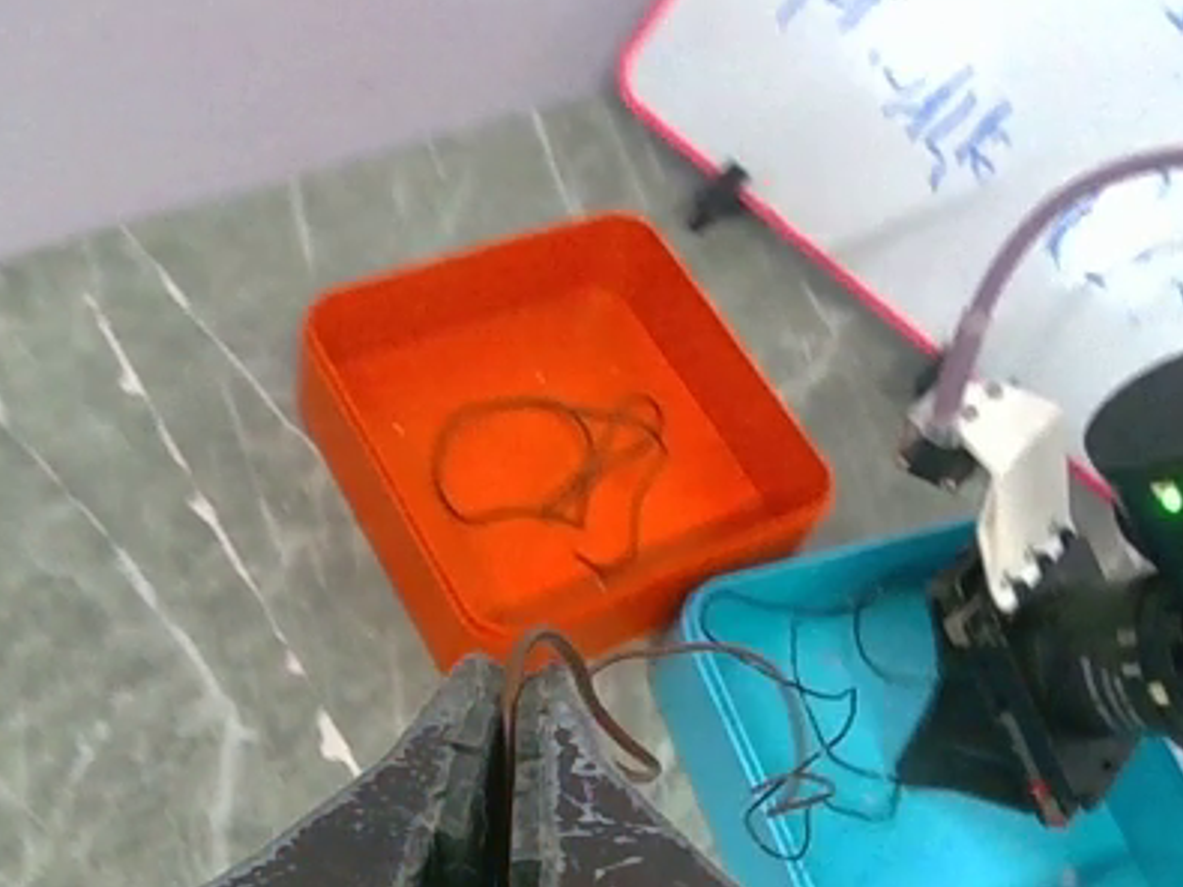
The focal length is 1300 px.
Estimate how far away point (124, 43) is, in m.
0.556
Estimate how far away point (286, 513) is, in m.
0.568
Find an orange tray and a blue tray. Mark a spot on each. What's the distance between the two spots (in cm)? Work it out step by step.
Orange tray: pixel (567, 447), depth ~ 61.5 cm
Blue tray: pixel (911, 858), depth ~ 54.5 cm
Difference across the image ~ 22.9 cm
Depth difference = 61.5 - 54.5 = 7.0 cm
Distance = sqrt(difference across the image**2 + depth difference**2) = sqrt(22.9**2 + 7.0**2) = 23.9 cm
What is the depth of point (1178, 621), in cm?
41.5
